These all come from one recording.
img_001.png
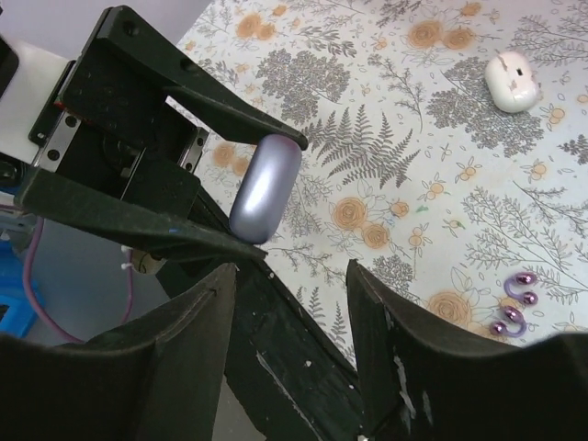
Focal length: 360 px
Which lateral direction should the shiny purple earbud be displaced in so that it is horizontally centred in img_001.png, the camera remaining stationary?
Left

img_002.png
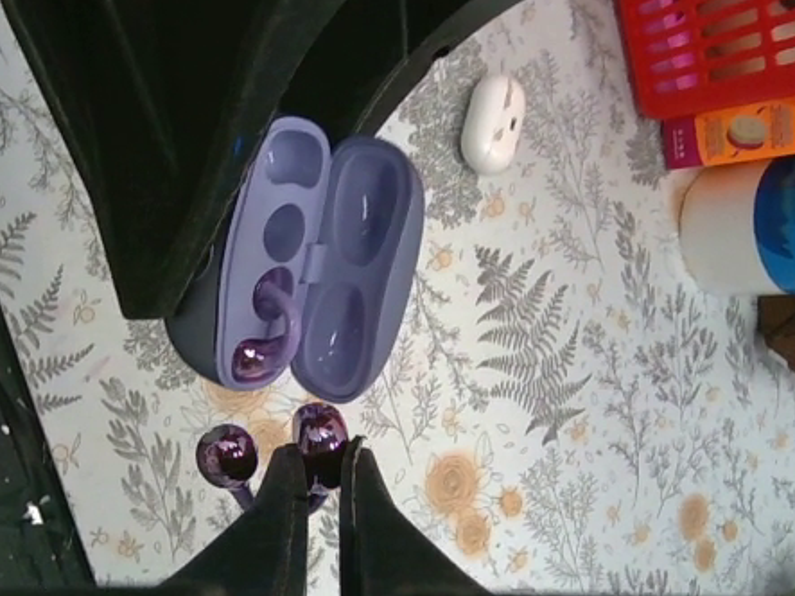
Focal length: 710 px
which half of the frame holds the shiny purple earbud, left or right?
Left

